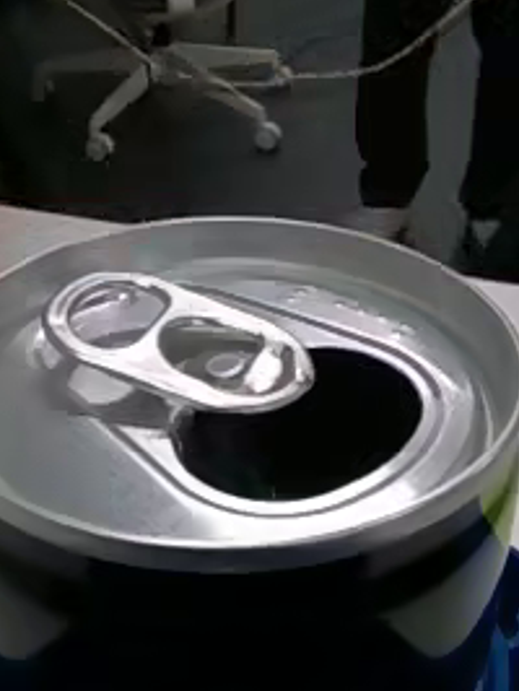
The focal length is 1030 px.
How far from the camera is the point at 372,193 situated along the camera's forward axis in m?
2.02

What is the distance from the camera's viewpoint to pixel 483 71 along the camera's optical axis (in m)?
1.83

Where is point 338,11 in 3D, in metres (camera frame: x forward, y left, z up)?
(3.327, -0.268, 1.123)

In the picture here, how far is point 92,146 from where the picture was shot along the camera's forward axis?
2.38m

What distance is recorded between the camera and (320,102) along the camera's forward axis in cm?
267.8

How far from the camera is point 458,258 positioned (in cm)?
199.4

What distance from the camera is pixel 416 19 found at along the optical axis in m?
1.74

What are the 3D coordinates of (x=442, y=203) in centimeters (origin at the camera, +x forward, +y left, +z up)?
(217.5, -39.1, 30.6)

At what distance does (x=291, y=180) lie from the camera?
2296 millimetres

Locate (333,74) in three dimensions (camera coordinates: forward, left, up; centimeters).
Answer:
(284.2, -21.2, 77.4)

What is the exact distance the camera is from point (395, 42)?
1772mm

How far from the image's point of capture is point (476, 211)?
6.498ft

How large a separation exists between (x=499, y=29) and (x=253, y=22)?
1.61 m
